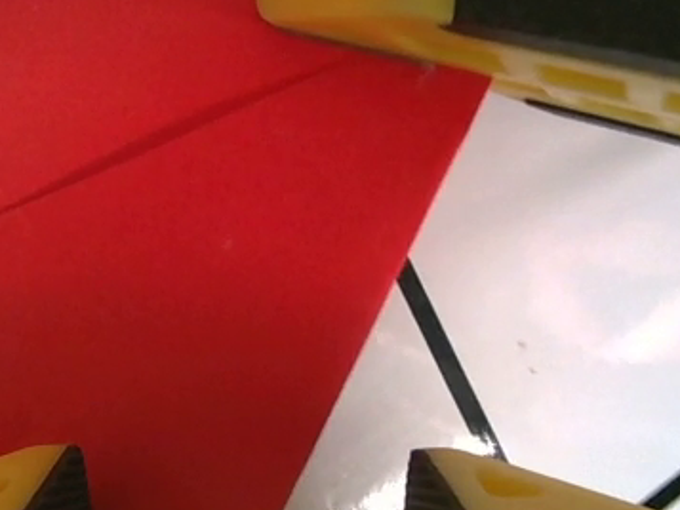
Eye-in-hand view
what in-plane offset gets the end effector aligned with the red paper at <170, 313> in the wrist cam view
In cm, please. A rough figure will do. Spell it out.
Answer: Left by one centimetre, up by one centimetre.
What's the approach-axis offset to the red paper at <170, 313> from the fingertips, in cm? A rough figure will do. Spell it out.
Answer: Three centimetres.
